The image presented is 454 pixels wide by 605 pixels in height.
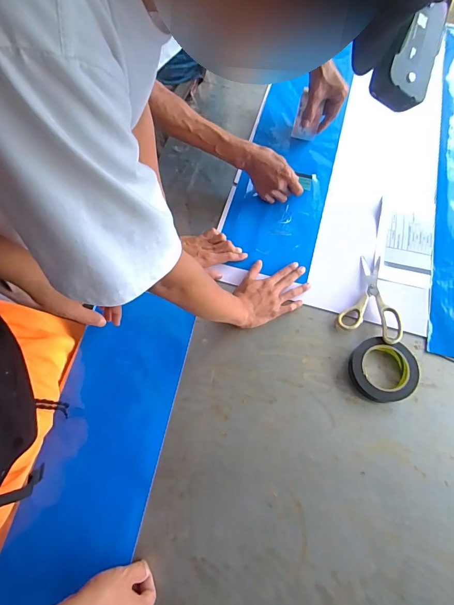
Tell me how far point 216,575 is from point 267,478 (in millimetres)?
152

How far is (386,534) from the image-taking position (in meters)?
0.549

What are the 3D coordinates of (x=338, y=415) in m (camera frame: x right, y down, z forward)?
(0.192, 0.195, 0.615)

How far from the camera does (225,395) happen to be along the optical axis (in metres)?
0.629

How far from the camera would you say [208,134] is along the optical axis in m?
0.689

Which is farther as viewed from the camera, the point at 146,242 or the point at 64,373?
the point at 64,373

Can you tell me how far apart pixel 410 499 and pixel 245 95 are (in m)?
0.932

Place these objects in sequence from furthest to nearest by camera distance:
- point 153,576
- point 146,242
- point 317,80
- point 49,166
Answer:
point 317,80
point 153,576
point 146,242
point 49,166

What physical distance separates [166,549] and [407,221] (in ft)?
2.501

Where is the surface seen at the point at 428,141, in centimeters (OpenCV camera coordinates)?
(47.3, -37.7, 83.8)

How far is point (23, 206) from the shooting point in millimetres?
257

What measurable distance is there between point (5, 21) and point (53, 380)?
523mm

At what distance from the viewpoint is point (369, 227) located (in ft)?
2.508

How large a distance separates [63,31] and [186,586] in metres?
0.658

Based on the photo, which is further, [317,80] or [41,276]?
[317,80]

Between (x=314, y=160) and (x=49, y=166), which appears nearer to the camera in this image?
(x=49, y=166)

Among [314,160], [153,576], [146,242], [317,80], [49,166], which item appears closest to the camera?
[49,166]

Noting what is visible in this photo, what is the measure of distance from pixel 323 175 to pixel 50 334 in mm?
664

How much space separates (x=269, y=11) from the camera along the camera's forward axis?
0.930 ft

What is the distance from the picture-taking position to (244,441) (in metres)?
0.606

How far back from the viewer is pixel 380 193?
2.609ft

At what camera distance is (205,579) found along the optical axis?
0.531 meters

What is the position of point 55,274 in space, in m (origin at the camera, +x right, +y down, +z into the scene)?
(-0.161, -0.026, 0.334)
